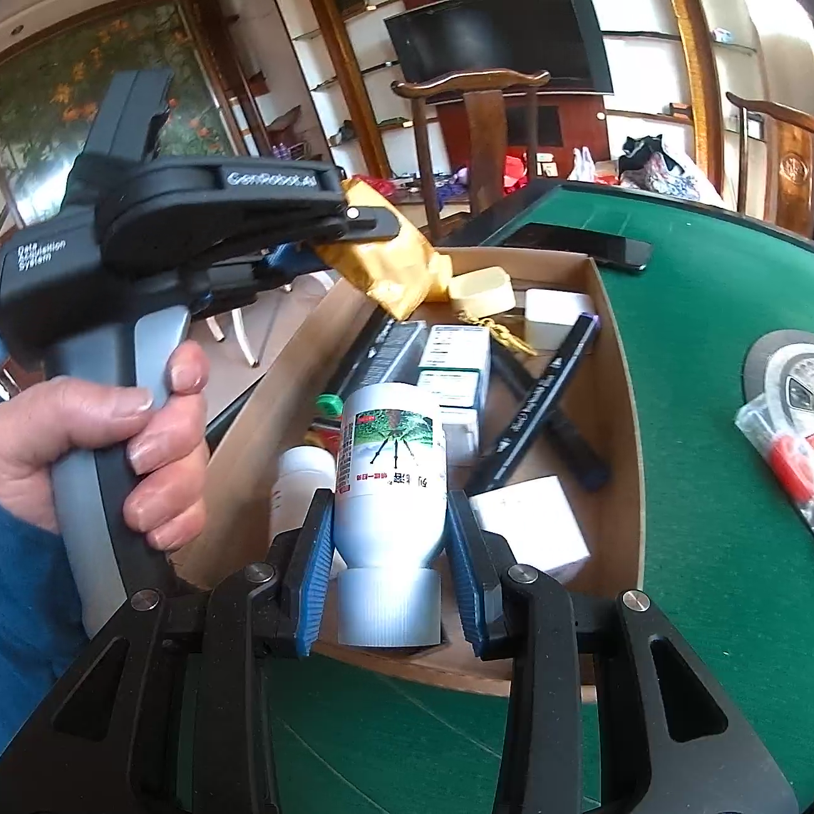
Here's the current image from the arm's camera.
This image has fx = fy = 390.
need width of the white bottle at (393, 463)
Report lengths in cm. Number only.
3.2
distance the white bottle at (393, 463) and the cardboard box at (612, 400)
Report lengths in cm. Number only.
14.0
